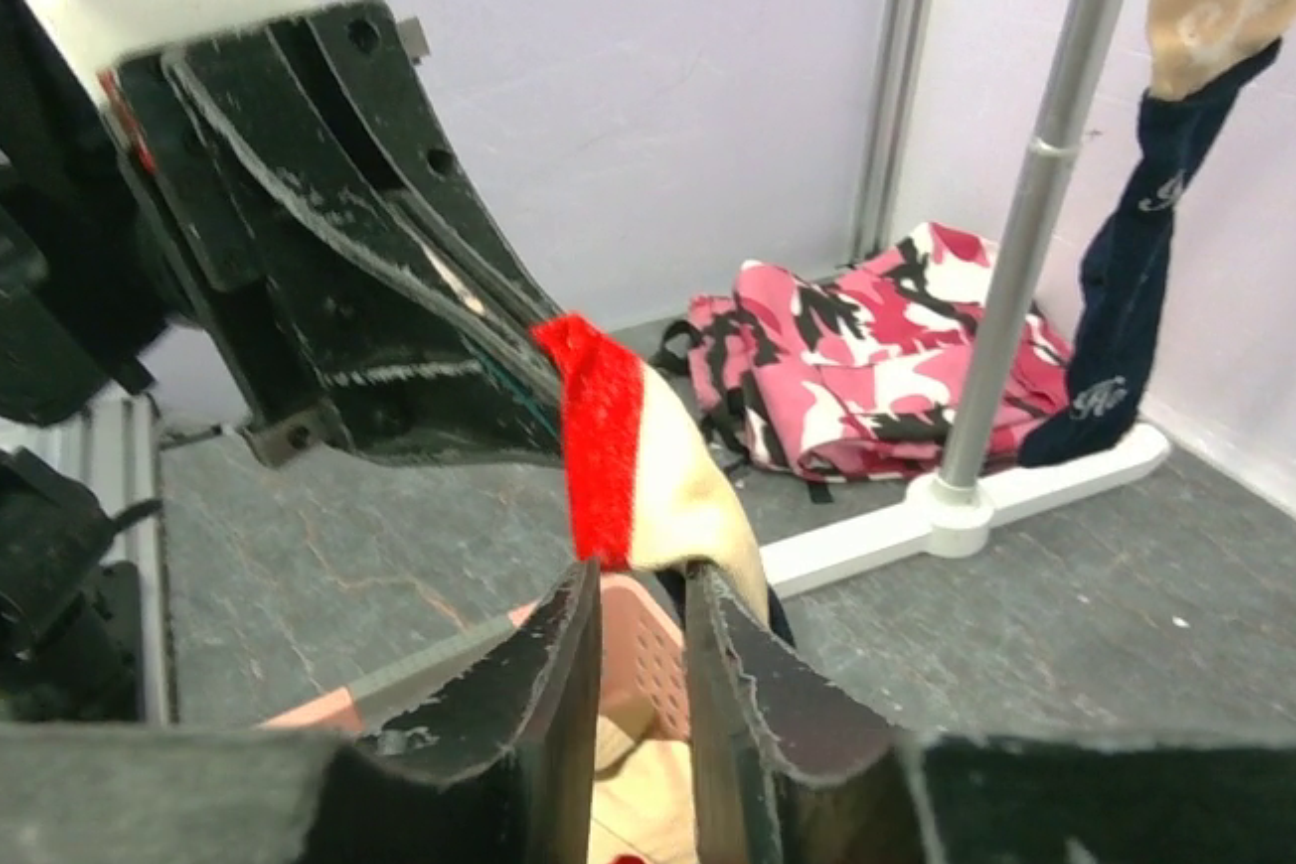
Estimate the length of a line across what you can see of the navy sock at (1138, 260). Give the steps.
Real size: about 16.0 cm
Edges: (1060, 461), (1207, 85)
Size in the image = sqrt((1207 - 1060)^2 + (461 - 85)^2) = 404 px
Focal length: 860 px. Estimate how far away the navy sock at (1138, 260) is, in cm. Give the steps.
Distance = focal length * real size / size in the image = 860 * 16.0 / 404 = 34.1 cm
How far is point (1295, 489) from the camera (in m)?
0.603
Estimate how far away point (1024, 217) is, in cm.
43.2
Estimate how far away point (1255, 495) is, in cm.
60.4
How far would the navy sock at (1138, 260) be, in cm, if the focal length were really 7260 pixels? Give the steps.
Distance = focal length * real size / size in the image = 7260 * 16.0 / 404 = 287.5 cm
